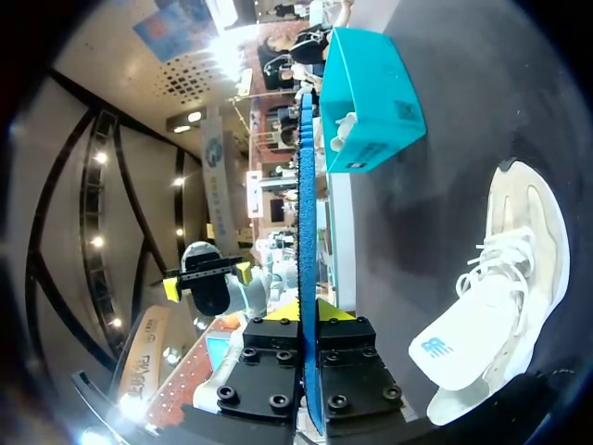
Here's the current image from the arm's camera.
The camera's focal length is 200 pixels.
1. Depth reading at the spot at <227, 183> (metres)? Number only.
6.43
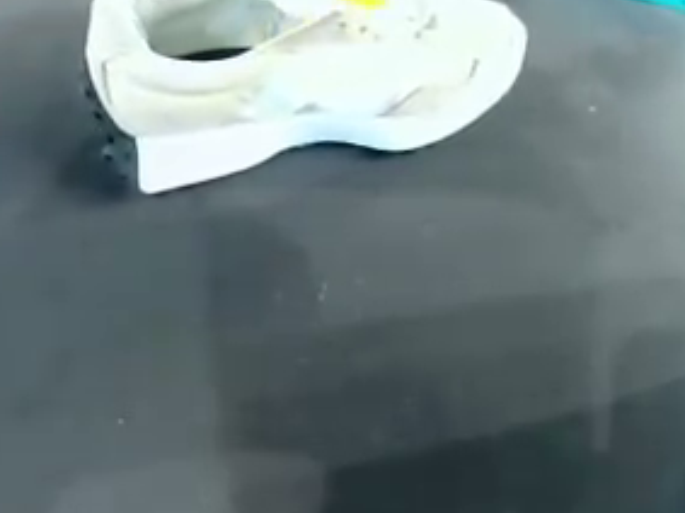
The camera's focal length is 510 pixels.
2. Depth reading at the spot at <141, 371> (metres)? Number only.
0.25
